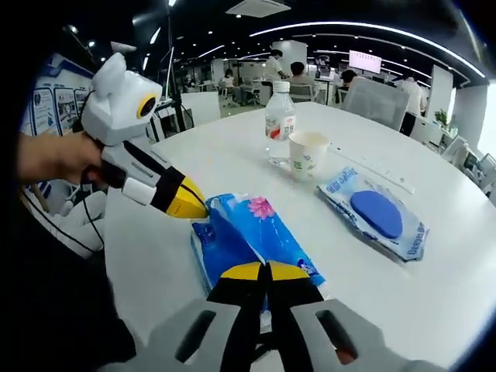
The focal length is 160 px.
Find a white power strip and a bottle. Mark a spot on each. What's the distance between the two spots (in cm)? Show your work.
White power strip: at (360, 160), depth ≈ 37.6 cm
Bottle: at (280, 110), depth ≈ 28.2 cm
Gap across the image ≈ 24.1 cm
Depth gap = 37.6 − 28.2 = 9.4 cm
Straight-line distance = √(gap across the image² + depth gap²) = √(24.1² + 9.4²) = 25.9 cm
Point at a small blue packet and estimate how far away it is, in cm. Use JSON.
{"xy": [338, 190], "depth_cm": 27.0}
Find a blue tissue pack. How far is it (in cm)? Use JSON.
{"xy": [366, 203], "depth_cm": 23.7}
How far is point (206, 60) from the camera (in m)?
4.198
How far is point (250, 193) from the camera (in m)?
0.293
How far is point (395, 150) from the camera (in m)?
0.443
